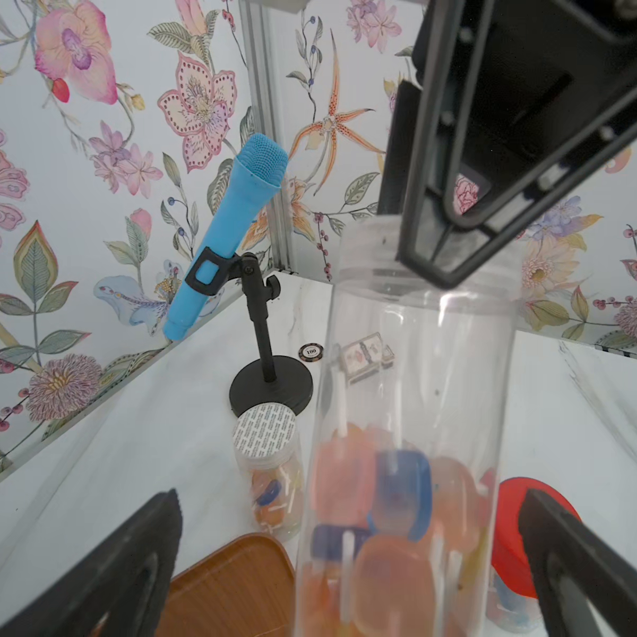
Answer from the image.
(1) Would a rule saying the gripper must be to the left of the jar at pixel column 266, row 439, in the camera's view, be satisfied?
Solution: no
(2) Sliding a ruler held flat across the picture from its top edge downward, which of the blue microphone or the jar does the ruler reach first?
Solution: the blue microphone
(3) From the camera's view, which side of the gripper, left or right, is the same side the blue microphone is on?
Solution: left
